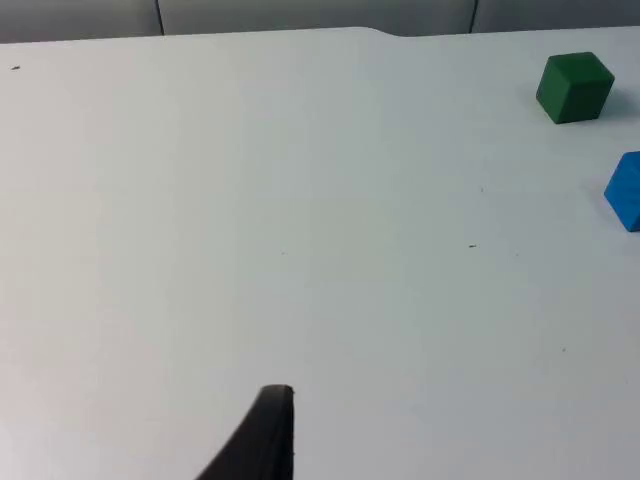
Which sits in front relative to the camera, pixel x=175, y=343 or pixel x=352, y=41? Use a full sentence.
Pixel x=175, y=343 and pixel x=352, y=41 differ in depth, and the closer of them is pixel x=175, y=343.
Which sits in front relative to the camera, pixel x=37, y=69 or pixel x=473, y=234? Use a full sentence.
Pixel x=37, y=69 and pixel x=473, y=234 differ in depth, and the closer of them is pixel x=473, y=234.
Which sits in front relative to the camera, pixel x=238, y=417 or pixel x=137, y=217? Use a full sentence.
Pixel x=238, y=417 and pixel x=137, y=217 differ in depth, and the closer of them is pixel x=238, y=417.
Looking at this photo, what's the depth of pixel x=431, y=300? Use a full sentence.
As far as I can tell, pixel x=431, y=300 is 49.2 centimeters from the camera.
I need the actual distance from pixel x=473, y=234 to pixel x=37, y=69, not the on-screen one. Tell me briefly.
The distance separating pixel x=473, y=234 and pixel x=37, y=69 is roughly 52.2 centimeters.
